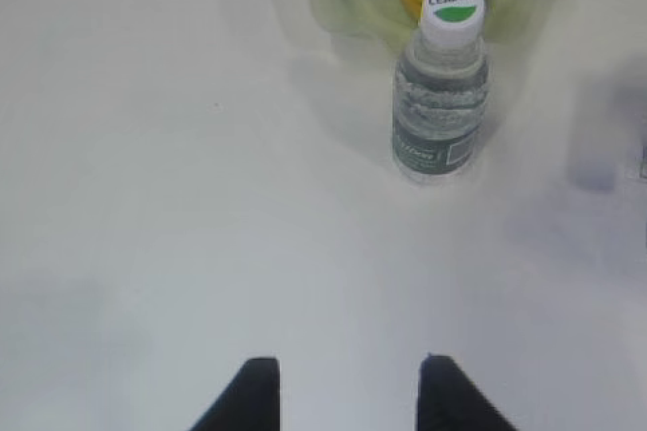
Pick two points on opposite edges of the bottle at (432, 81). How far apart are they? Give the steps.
Real size ≈ 5.4 cm
Endpoints: (394, 81), (488, 81)
Apparent size = 488 - 394 = 94 px
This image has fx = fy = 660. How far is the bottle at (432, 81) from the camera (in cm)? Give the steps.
Depth = focal length * real size / apparent size = 660 * 5.4 / 94 = 37.9 cm
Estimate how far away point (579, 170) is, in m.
0.48
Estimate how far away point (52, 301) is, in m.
0.48
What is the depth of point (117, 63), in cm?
54.9
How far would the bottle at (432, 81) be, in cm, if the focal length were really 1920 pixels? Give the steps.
Depth = focal length * real size / apparent size = 1920 * 5.4 / 94 = 110.3 cm
